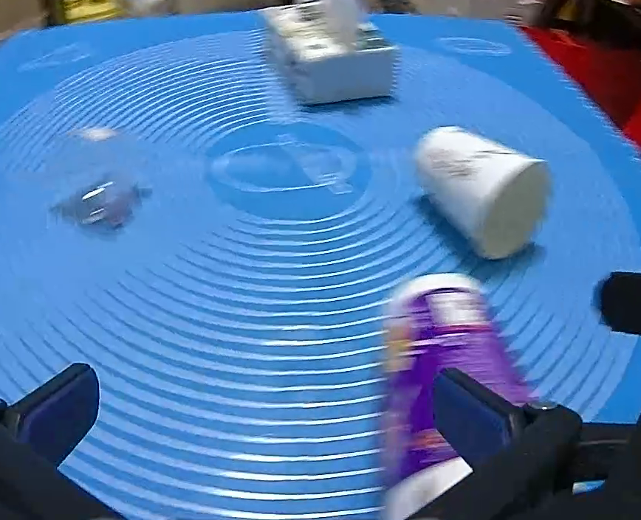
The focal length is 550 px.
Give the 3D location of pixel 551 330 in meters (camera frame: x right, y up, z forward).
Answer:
(0.140, -0.043, 0.312)

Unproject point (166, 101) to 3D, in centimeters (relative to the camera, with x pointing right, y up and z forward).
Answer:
(-13.9, 14.5, 47.4)

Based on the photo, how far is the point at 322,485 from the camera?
0.239m

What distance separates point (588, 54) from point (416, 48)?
0.646m

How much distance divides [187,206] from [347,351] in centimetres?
15.6

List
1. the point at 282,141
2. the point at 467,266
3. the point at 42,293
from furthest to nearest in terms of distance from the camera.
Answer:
the point at 282,141
the point at 467,266
the point at 42,293

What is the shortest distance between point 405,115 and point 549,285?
0.698 ft

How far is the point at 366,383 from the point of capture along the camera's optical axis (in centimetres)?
28.1

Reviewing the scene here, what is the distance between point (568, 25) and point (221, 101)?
3.762 ft

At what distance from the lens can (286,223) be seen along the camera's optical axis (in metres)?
0.365

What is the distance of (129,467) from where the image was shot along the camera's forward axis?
0.774 feet

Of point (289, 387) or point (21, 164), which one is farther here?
point (21, 164)

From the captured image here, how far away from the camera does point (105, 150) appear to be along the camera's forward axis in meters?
0.336

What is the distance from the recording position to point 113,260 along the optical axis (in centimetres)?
33.0

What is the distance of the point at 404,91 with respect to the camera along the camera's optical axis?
512 mm

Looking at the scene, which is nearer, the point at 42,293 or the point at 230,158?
the point at 42,293

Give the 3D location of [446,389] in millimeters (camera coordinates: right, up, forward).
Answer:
(32, -32, 133)

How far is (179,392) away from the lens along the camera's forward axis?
0.881 ft

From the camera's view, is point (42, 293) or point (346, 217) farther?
point (346, 217)

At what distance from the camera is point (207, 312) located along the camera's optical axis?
30.7 cm

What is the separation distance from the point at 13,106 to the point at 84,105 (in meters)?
0.080

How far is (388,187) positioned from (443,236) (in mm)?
60

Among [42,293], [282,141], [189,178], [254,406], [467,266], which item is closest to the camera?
[254,406]
